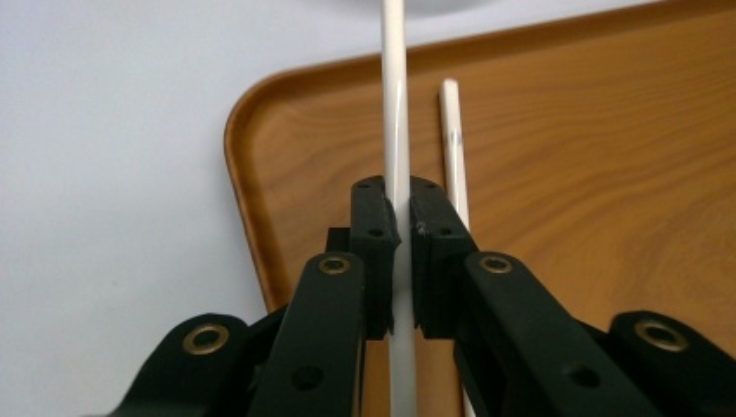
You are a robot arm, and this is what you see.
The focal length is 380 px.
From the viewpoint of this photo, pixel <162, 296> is 13.0 centimetres away.
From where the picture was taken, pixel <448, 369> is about 12.9 centimetres away.
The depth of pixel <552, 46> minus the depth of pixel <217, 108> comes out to 3.3 centimetres.
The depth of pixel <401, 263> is 9.3 centimetres.
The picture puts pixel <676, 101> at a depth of 19.4 centimetres.
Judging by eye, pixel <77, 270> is 12.9 centimetres from the camera.
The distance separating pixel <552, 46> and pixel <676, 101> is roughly 7.1 centimetres.
